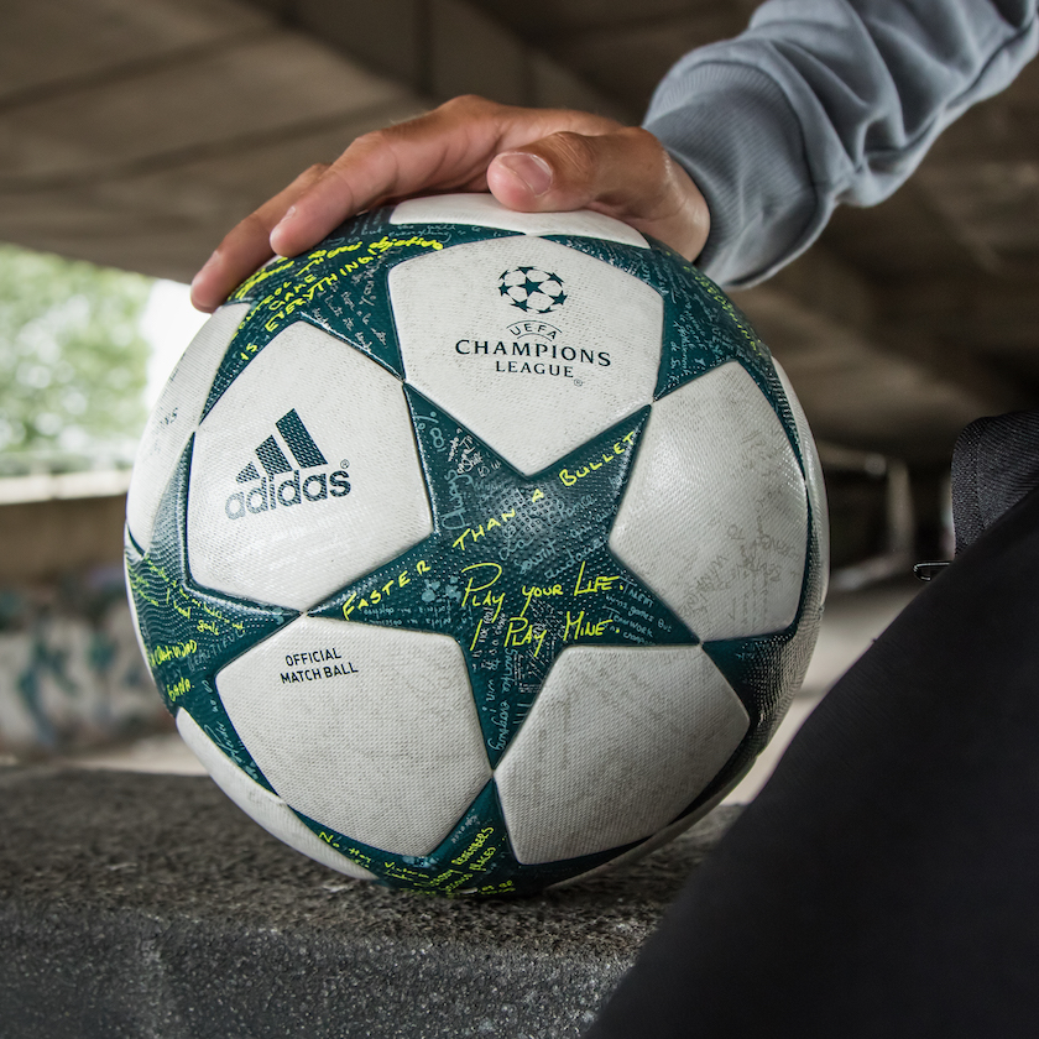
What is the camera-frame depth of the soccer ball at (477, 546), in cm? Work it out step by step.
Opposite edges: (125, 542), (825, 542)
Real span across the view ≈ 22.6 cm
Span in the image = 825 − 125 = 700 px
Focal length ≈ 1760 px
Depth = focal length × real span / span in the image = 1760 × 22.6 / 700 = 56.8 cm
